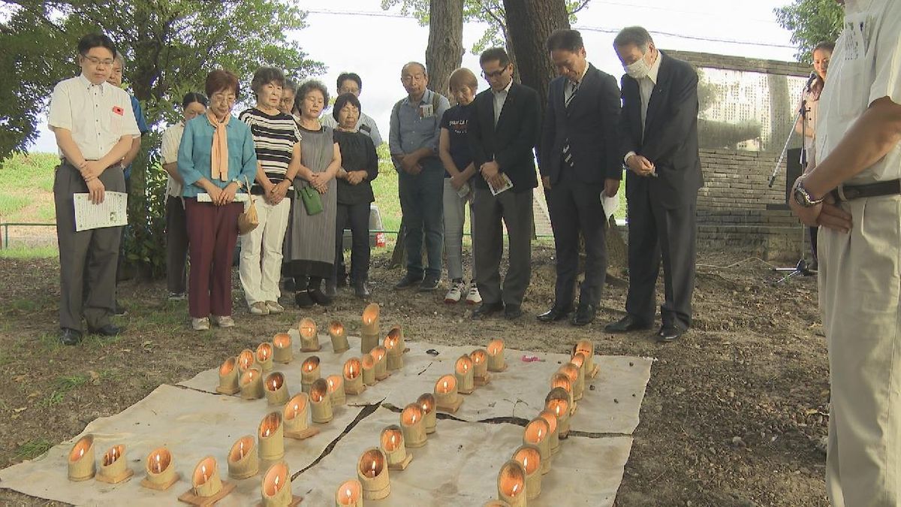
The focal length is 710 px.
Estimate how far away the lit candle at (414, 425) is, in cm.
301.6
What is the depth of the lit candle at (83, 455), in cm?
273.4
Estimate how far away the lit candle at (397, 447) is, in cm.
280.3
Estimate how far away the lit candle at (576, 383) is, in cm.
353.3
